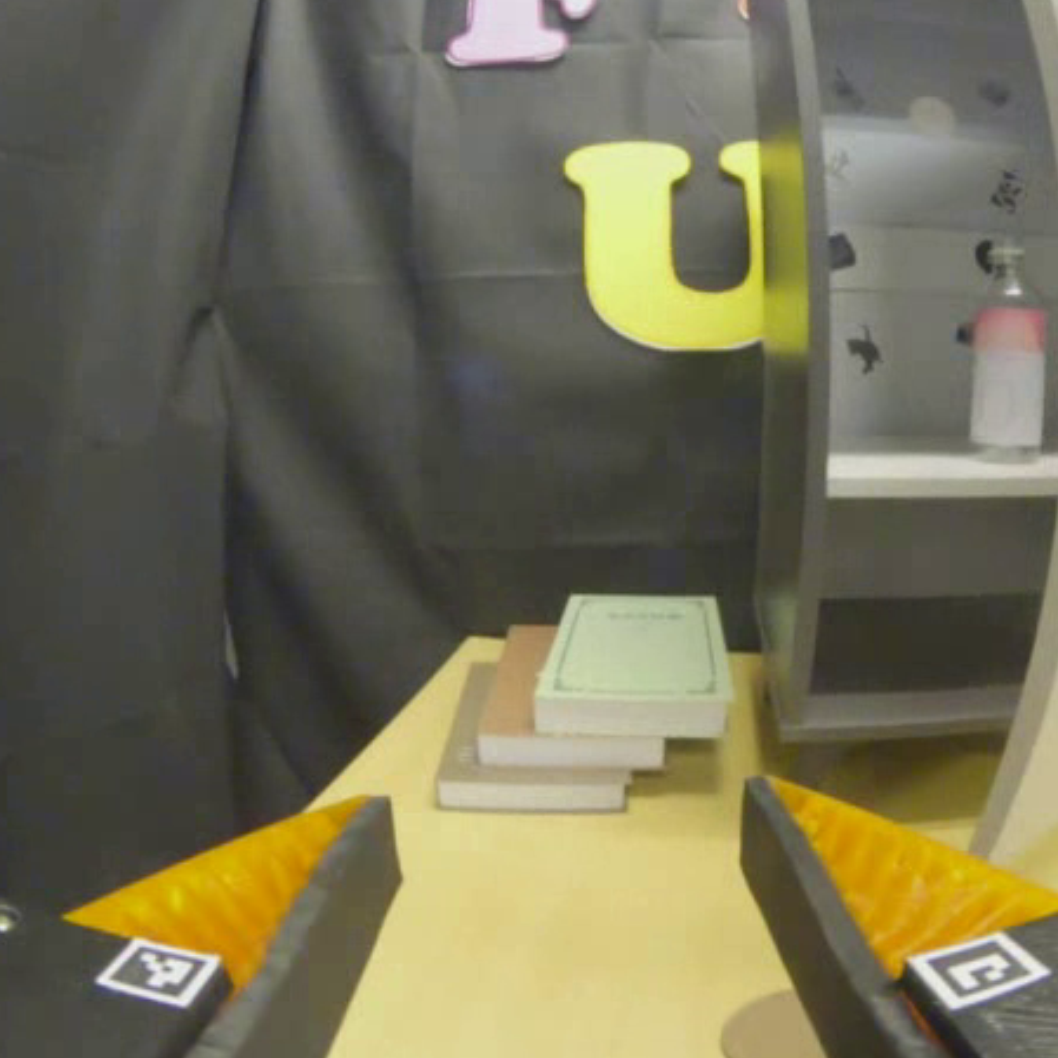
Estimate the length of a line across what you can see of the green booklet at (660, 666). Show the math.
Real span ≈ 17.8 cm
Edge pixels: (545, 664), (729, 668)
Span in pixels = √((729 − 545)² + (668 − 664)²) = 184 px
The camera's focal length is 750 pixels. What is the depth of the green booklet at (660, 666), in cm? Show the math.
Depth = focal length × real span / span in pixels = 750 × 17.8 / 184 = 72.6 cm
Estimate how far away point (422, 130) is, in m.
0.993
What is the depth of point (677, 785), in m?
0.641
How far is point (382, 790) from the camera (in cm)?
62.4
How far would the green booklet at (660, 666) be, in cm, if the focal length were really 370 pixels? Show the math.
Depth = focal length × real span / span in pixels = 370 × 17.8 / 184 = 35.8 cm
